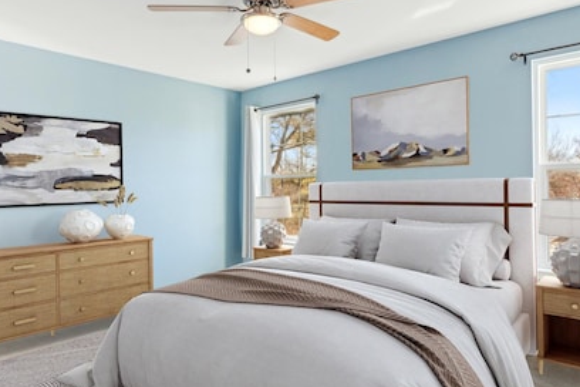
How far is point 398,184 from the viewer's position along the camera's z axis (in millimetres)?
3672

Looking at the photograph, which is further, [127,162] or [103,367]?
[127,162]

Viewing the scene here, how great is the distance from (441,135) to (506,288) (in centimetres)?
144

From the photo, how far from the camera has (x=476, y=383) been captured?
171 cm

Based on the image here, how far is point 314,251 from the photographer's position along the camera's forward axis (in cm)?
340

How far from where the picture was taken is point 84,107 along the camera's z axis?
408cm

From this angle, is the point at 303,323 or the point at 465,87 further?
the point at 465,87

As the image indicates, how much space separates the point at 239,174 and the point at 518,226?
11.1ft

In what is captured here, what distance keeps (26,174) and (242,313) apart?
9.35ft

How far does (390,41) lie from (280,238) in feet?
7.14

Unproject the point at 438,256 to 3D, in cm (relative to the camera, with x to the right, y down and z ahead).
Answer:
(99, 42, 275)

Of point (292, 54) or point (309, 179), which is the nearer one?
point (292, 54)

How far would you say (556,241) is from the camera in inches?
127

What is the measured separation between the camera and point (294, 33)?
3.43m

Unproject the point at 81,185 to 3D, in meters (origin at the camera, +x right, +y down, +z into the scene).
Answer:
(-1.99, -0.08, 4.06)

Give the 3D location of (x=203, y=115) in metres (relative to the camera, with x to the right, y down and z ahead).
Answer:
(-1.04, -0.94, 5.08)

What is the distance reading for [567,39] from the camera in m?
2.97

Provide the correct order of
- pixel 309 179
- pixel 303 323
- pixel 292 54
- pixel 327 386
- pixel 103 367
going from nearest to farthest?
pixel 327 386
pixel 303 323
pixel 103 367
pixel 292 54
pixel 309 179

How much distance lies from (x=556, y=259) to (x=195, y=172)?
375 cm

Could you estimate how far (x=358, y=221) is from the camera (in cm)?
348

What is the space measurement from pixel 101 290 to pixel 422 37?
141 inches

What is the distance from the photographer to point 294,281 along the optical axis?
2297 mm

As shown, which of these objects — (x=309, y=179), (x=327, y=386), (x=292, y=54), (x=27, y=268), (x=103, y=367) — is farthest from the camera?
(x=309, y=179)
